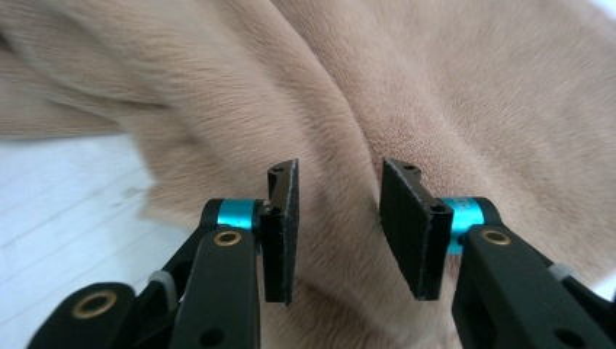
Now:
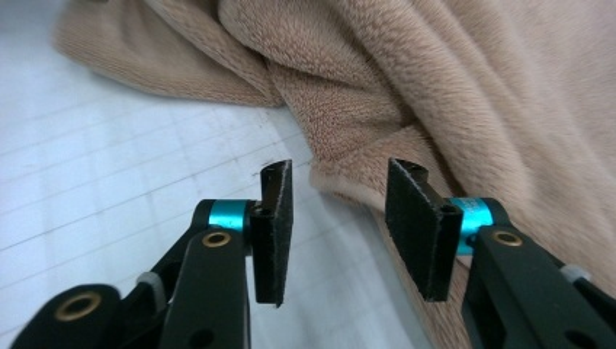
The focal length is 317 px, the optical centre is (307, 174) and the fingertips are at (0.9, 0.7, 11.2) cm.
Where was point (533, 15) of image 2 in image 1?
out of view
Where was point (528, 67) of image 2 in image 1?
[375, 45]
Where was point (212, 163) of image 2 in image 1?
[75, 201]
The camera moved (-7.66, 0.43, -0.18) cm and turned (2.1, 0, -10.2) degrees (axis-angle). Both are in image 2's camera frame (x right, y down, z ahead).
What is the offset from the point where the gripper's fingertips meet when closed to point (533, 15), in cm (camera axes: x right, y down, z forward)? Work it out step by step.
In image 1: out of view, so can't triangulate
Estimated depth: about 21.7 cm
Right of the camera: about 15.7 cm
Down from the camera: about -11.0 cm
Offset = (right, down, depth) - fingertips = (15.7, -11.0, 21.7) - (0.9, 0.7, 11.2) = (14.8, -11.7, 10.5) cm
Is that point where the fingertips would close? no
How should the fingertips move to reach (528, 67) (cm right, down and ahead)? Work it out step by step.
In image 1: (375, 45)
Lens distortion: small
Corrected for the turn = (375, 45) rotated by (-2.1, 0, 10.2) degrees = (395, 72)
Disparity in x = 395 - 528 = -133 px
Pixels from centre = 395 - 307 = 88 px
Depth = (focal length * move right - pixels from centre * move ahead) / disparity = (317 * (-7.66) - 88 * (-0.18)) / (-133) = (-2428.22 - (-15.84)) / (-133) = -2412.38 / (-133) = 18.1 cm
Right of the camera = (x - centre x) * depth / focal length = (528 - 307) * 18.1 / 317 = 12.6 cm
Down from the camera = (y - centre y) * depth / focal length = (67 - 174) * 18.1 / 317 = -6.1 cm
Offset = (right, down, depth) - fingertips = (12.6, -6.1, 18.1) - (0.9, 0.7, 11.2) = (11.7, -6.8, 6.9) cm
Is that point where the fingertips would close? no
